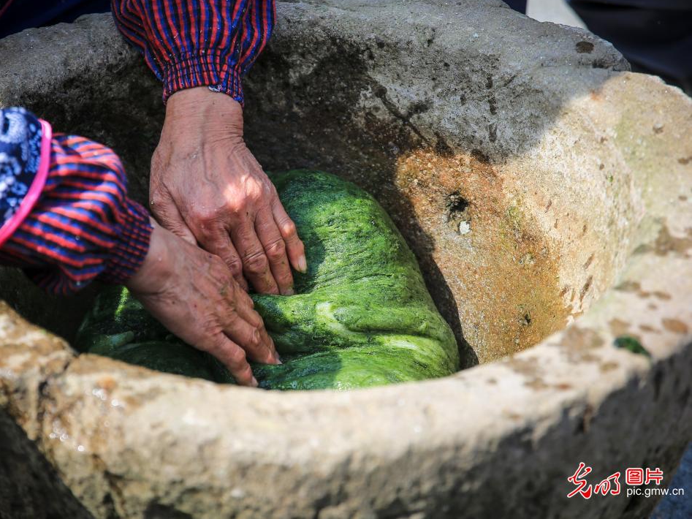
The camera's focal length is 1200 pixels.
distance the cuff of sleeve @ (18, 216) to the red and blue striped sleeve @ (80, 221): 46 mm.
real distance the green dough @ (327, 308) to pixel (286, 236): 85 mm.
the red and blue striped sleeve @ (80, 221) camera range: 890 mm.
